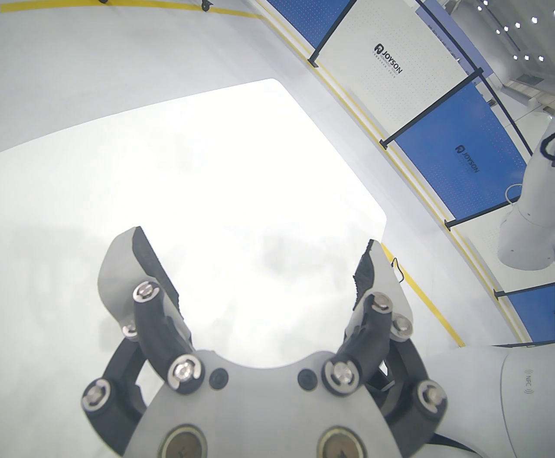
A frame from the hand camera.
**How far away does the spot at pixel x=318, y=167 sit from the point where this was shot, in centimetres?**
57.9 centimetres

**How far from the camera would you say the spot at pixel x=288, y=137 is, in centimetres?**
55.4 centimetres

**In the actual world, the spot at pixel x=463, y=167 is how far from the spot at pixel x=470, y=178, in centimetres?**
17.1 centimetres

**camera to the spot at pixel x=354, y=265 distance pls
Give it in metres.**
0.509 metres

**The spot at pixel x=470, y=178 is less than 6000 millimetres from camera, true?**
yep

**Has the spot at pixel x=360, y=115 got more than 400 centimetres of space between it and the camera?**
nope

